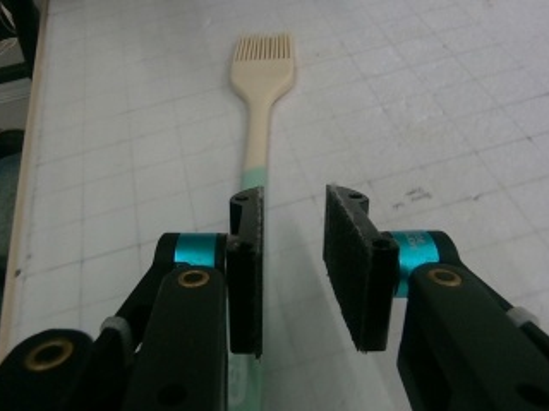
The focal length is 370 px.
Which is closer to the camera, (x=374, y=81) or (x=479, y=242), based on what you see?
(x=479, y=242)

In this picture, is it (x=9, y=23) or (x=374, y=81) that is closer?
(x=374, y=81)

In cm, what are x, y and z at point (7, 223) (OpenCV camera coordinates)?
(-19.2, 1.3, 25.7)

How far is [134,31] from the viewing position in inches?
8.87

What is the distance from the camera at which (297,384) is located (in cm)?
11.5

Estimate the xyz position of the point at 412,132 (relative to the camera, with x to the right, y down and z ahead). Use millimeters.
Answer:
(60, -32, 164)

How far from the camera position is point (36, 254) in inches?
5.77

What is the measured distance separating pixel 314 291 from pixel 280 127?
79mm

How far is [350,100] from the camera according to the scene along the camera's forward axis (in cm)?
17.8

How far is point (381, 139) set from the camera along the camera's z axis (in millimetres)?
164

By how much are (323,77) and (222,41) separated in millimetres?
66

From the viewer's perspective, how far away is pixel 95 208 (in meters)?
0.156

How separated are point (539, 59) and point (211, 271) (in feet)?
0.647

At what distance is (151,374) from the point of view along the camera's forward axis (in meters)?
0.047

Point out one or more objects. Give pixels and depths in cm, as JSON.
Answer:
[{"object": "brush", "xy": [263, 95], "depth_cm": 18.3}]

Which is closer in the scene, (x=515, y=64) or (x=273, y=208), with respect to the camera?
(x=273, y=208)

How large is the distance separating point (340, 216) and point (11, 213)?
0.878 ft

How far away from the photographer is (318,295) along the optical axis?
0.424 feet
